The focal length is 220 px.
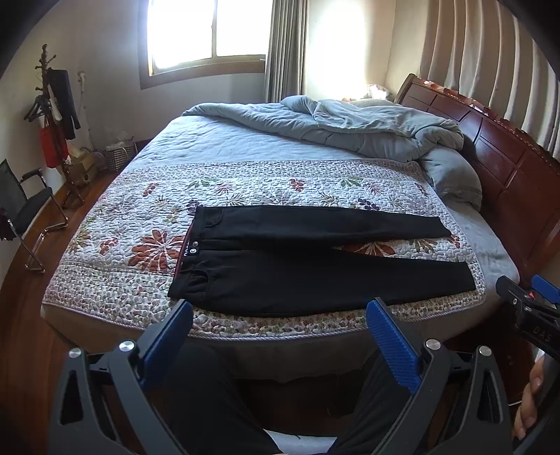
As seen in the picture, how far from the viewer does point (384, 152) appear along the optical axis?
95.6 cm

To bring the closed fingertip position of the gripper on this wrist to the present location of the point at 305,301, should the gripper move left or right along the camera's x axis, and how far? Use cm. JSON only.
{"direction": "right", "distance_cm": 5.7}

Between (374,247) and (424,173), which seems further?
(424,173)

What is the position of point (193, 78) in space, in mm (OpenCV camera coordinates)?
(-898, -1663, 1643)

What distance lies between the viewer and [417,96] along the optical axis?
1.25 meters

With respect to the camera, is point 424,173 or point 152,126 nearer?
point 424,173

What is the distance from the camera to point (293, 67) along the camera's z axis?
5.145 feet

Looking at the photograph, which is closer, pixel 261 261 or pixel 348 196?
pixel 261 261

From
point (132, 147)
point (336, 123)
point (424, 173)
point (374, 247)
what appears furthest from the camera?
point (132, 147)

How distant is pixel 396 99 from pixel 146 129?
8.758ft

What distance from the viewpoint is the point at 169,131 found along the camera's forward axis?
125.9 centimetres

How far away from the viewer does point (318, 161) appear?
974 millimetres

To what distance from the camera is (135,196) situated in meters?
0.72

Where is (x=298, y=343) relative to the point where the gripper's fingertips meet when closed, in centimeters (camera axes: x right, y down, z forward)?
(4.2, 19.8, 30.2)

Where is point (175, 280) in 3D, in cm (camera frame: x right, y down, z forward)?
(-25.2, 10.4, 46.8)

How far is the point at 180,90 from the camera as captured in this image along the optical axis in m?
1.70

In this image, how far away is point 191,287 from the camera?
1.508 ft

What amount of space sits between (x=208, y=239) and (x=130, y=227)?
30.7 centimetres

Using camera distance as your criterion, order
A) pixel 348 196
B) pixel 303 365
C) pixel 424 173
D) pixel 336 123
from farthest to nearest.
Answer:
pixel 336 123 → pixel 424 173 → pixel 348 196 → pixel 303 365

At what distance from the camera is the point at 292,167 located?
3.041 ft

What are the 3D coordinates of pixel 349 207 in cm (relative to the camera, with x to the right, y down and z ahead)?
(24.5, -10.7, 71.9)

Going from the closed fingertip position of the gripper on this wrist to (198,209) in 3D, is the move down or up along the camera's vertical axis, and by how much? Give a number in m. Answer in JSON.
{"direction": "up", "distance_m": 0.131}

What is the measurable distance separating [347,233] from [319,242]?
9.6cm

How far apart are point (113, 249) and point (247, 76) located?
207.8cm

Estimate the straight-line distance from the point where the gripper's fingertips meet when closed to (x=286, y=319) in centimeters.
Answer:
35.0

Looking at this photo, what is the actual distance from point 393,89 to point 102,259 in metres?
2.63

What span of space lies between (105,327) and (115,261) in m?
0.20
